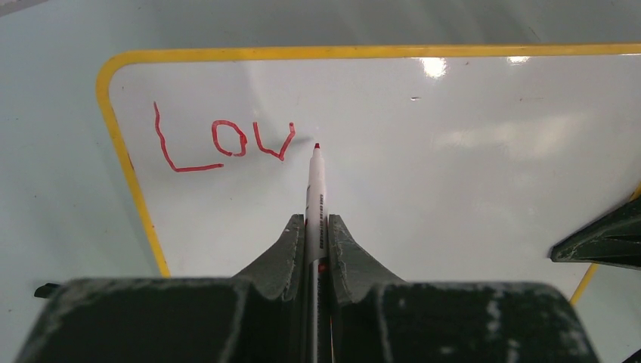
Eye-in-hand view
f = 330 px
the whiteboard at (453, 188) depth (from camera):
21.9 centimeters
closer to viewer point (346, 39) vs point (570, 81):
point (570, 81)
distance camera to point (116, 178):
36.6 centimeters
measured depth of point (607, 326):
37.1 centimeters
point (481, 216) depth:
23.3 centimeters
point (488, 152) camera depth:
20.7 centimeters
point (215, 69) z distance from camera:
17.1 centimeters
the whiteboard at (453, 188) → point (481, 216) length:
3.6 centimeters
